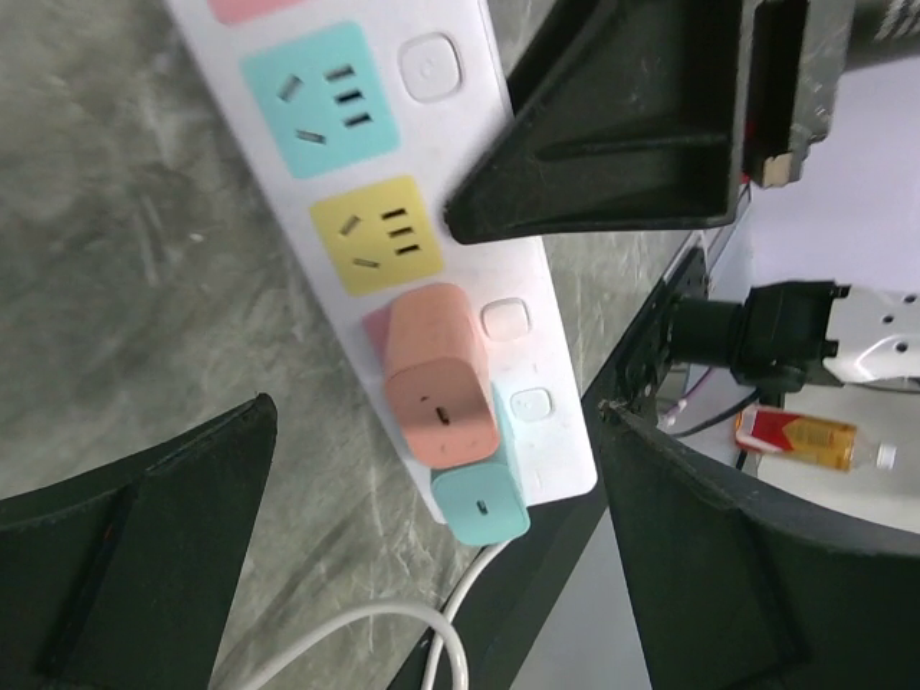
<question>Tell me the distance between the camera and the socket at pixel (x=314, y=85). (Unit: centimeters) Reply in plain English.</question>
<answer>About 15 cm.</answer>
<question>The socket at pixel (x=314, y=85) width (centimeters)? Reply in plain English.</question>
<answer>That'd be about 3 cm.</answer>
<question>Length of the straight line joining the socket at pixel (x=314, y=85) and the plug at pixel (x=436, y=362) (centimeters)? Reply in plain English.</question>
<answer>I get 8 cm.</answer>
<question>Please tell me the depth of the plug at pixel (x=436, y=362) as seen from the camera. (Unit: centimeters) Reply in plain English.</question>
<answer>I'd say 15 cm.</answer>
